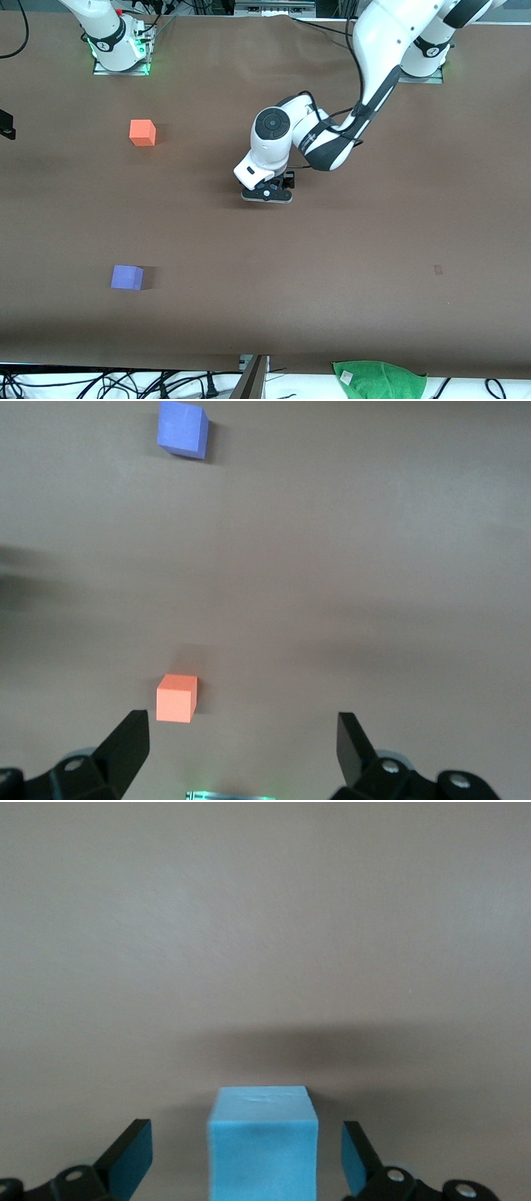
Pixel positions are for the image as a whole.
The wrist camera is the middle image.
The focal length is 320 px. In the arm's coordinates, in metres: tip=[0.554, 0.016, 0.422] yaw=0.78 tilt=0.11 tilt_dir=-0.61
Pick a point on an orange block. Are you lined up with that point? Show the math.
Orange block: at (176, 699)
Where the gripper would land: (254, 583)
Offset right in the picture ≈ -0.140 m
Offset up in the picture ≈ -0.195 m
Picture right, in the arm's axes = (cos(yaw), sin(yaw)) = (cos(0.78), sin(0.78)) = (0.711, 0.703)
Picture up, in the arm's axes = (-sin(yaw), cos(yaw)) = (-0.703, 0.711)
Move = offset right × picture right + offset up × picture up = -0.140 × (0.711, 0.703) + (-0.195) × (-0.703, 0.711) = (0.038, -0.237) m
New position = tip + move = (0.554, 0.016) + (0.038, -0.237) = (0.592, -0.221) m
Length of the move = √(0.038² + (-0.237)²) = 0.240 m
Lined up (within 0.02 m)? 0.240 ≥ 0.02, so no
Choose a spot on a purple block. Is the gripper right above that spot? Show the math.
Purple block: at (182, 428)
Where the gripper would land: (254, 583)
Offset right in the picture ≈ -0.099 m
Offset up in the picture ≈ 0.238 m
Picture right, in the arm's axes = (cos(yaw), sin(yaw)) = (cos(0.78), sin(0.78)) = (0.711, 0.703)
Picture up, in the arm's axes = (-sin(yaw), cos(yaw)) = (-0.703, 0.711)
Move = offset right × picture right + offset up × picture up = -0.099 × (0.711, 0.703) + 0.238 × (-0.703, 0.711) = (-0.238, 0.100) m
New position = tip + move = (0.554, 0.016) + (-0.238, 0.100) = (0.316, 0.116) m
Length of the move = √((-0.238)² + 0.100²) = 0.258 m
Lined up (within 0.02 m)? 0.258 ≥ 0.02, so no
